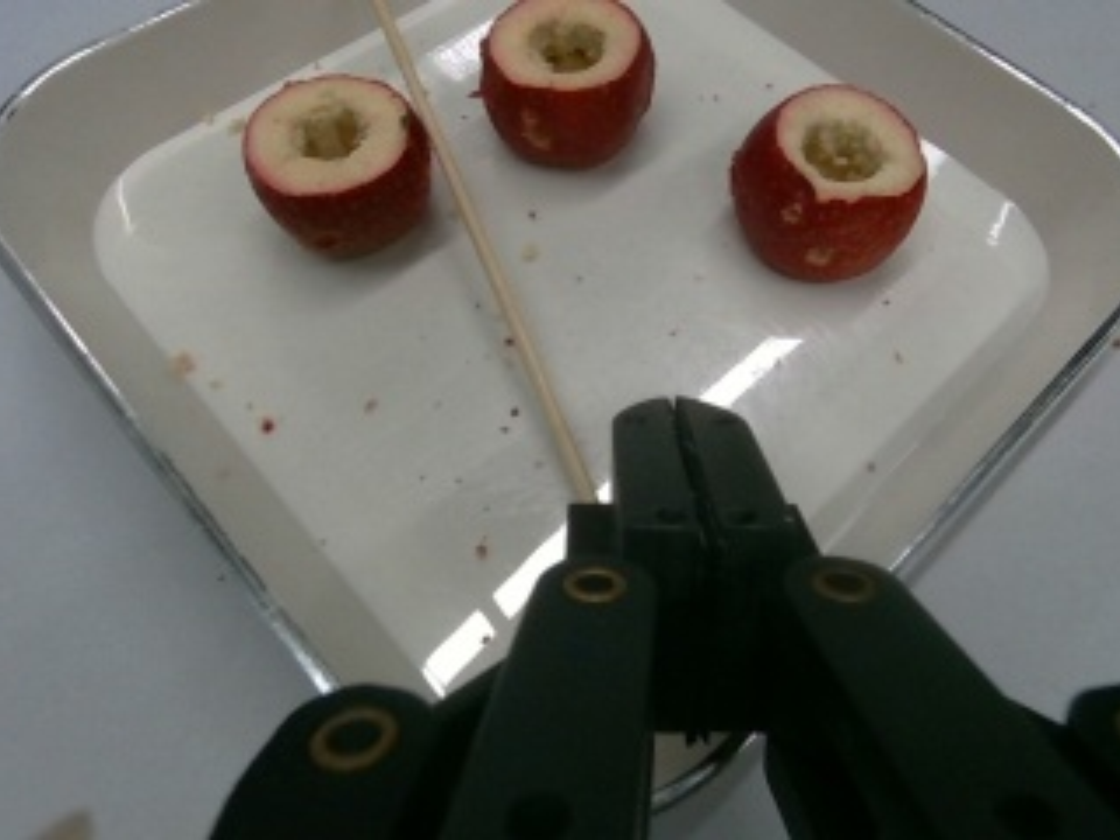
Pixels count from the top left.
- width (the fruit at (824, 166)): 0.03 m
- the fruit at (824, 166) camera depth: 0.12 m
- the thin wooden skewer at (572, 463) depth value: 0.12 m
